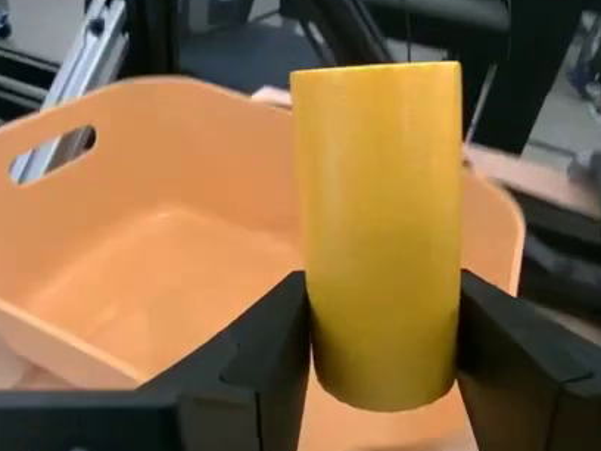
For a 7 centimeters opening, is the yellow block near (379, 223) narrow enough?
yes
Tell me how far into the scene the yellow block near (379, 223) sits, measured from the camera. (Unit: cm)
Measured from the camera, the yellow block near (379, 223) is 8.0 centimeters away.
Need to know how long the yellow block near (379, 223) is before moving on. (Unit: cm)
Measured end to end, the yellow block near (379, 223) is approximately 6.1 centimeters.
